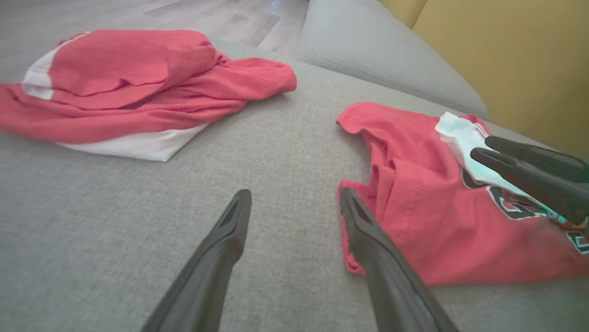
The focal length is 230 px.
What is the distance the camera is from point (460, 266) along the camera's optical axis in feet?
0.477

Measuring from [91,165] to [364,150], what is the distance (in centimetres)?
22.7

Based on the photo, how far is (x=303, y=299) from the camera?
0.132 meters

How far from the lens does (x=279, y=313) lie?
0.412 ft

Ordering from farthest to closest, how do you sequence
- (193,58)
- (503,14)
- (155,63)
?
(503,14) → (155,63) → (193,58)

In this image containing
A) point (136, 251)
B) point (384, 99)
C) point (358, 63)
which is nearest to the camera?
point (136, 251)

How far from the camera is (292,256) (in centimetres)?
14.6

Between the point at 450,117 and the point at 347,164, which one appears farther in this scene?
the point at 450,117

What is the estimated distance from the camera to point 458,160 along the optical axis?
8.49 inches

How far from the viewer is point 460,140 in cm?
23.3

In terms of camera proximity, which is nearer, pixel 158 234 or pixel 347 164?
pixel 158 234

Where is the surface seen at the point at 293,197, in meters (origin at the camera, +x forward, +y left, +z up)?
(0.172, 0.001, -0.016)

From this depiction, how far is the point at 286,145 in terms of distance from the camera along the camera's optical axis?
207 millimetres

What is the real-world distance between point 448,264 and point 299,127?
16.7 cm

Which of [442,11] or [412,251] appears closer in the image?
[412,251]

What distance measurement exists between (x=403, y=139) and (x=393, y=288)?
180 millimetres

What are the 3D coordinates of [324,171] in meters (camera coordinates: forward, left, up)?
(0.196, -0.026, 0.004)

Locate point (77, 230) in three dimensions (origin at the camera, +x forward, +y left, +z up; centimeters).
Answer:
(12.7, 12.8, -3.2)

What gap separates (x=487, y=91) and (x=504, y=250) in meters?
0.759

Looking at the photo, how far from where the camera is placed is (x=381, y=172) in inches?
5.59

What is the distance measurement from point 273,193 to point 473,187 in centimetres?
17.9

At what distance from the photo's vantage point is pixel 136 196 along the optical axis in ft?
0.482

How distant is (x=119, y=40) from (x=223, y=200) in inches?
7.60
